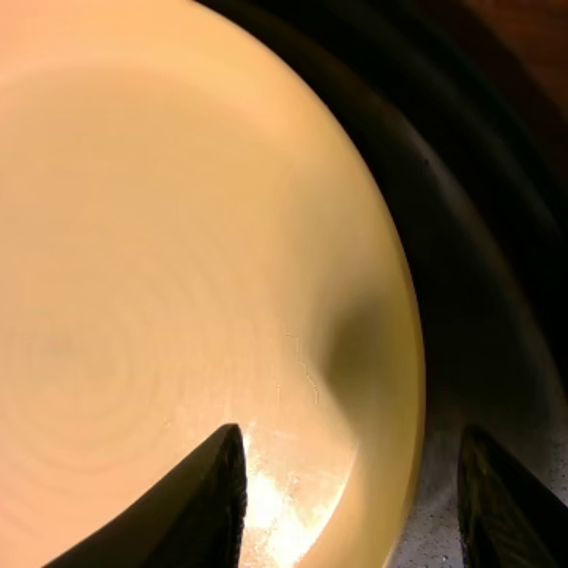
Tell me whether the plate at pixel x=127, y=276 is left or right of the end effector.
Left.

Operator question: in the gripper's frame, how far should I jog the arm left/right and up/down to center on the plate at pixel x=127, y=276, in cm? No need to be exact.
Left: 5 cm; up: 2 cm.

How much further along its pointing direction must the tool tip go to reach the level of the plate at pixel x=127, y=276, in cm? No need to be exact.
4 cm.

